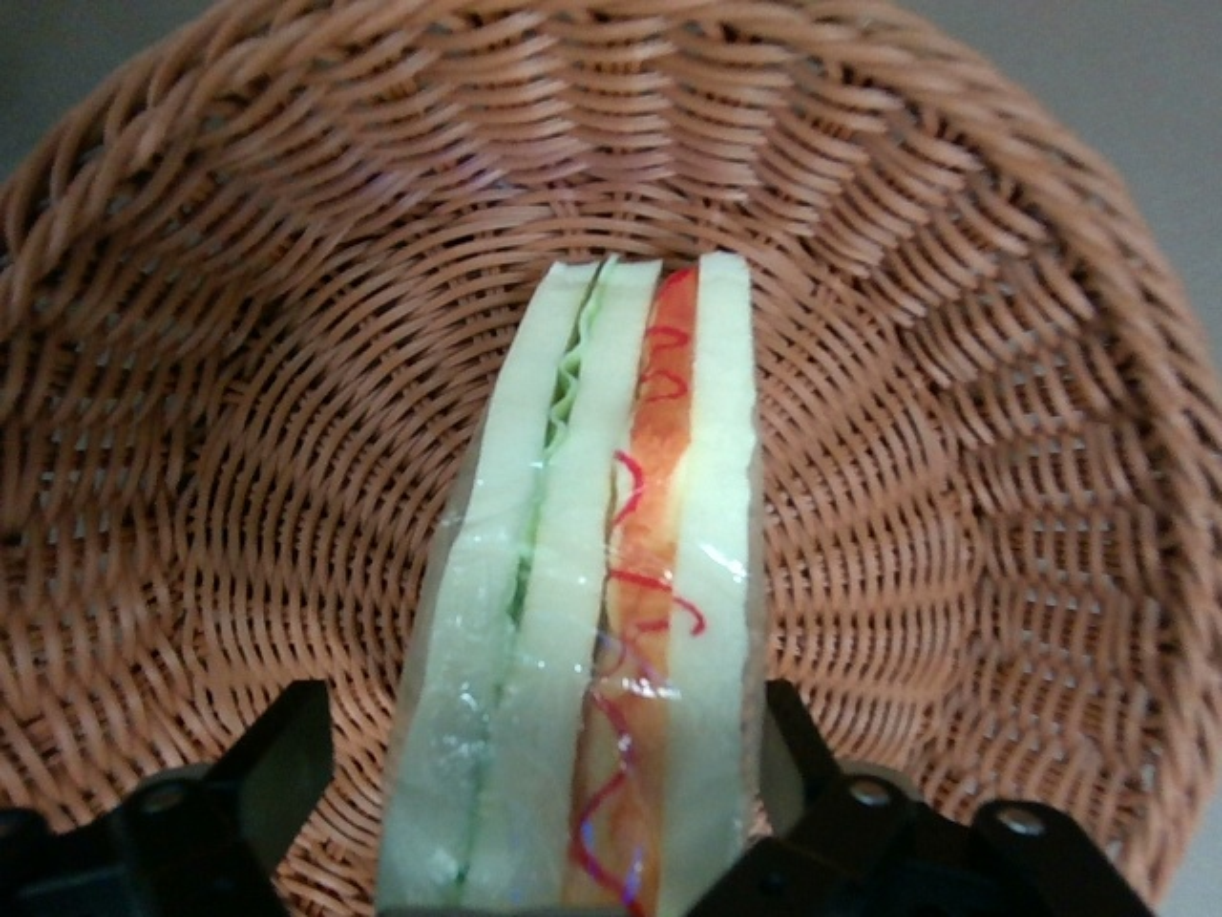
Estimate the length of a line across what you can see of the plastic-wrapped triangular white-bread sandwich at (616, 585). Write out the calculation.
Real size ≈ 5.5 cm
Endpoints: (430, 569), (758, 598)
Size in the image = sqrt((758 - 430)^2 + (598 - 569)^2) = 329 px
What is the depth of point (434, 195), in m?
0.174
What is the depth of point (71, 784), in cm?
18.0
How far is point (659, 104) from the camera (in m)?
0.157
